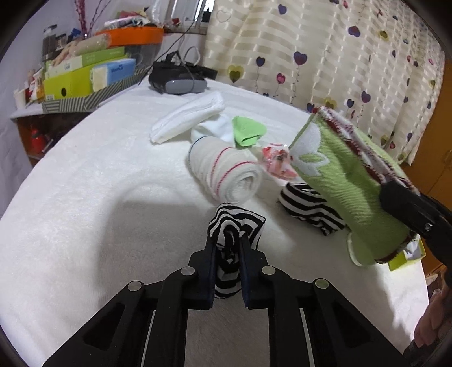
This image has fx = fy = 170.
**What horizontal direction, left or right, takes the black-and-white striped sock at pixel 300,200 to the red-striped white roll in this picture?
[A] right [B] left**
[B] left

**quick one: does the white cloth at pixel 208,105 move right or left to get to the black-and-white striped sock?
[A] left [B] right**
[B] right

**Based on the photo, is the red-striped white roll too wide to grip with fingers that open to 0.08 metres?
[A] No [B] Yes**
[A] No

**If the robot picked up the white cloth at pixel 208,105, which way would it have to carry it in the image to reach the red-striped white roll, down or up?
[A] down [B] up**
[A] down

**If the robot picked up the white cloth at pixel 208,105, which way would it have to carry it in the image to reach the black-and-white striped sock, down or up?
[A] down [B] up**
[A] down

**If the green towel at pixel 248,130 were pushed to the red-striped white roll, would it move closer to the viewer or farther from the viewer?
[A] farther [B] closer**
[B] closer

